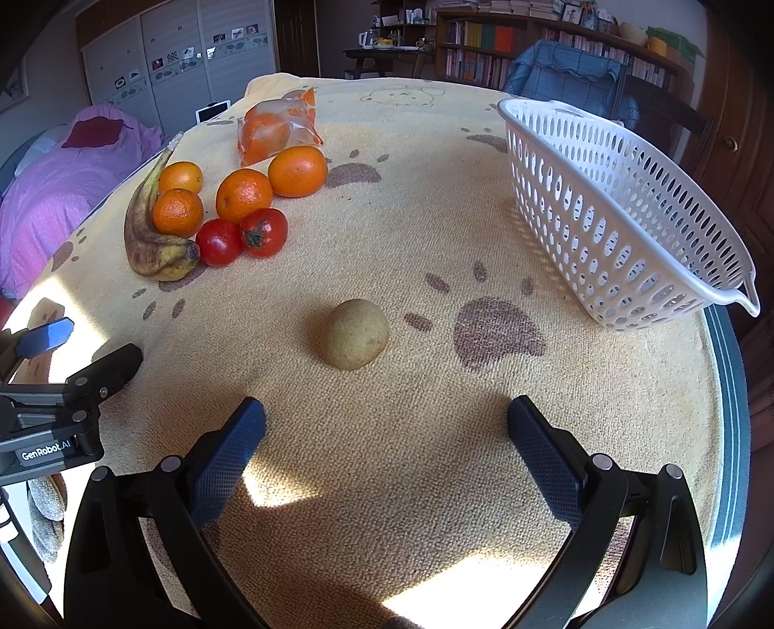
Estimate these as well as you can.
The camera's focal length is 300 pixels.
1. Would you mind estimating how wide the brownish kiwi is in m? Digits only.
0.027
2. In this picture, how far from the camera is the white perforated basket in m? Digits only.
0.071
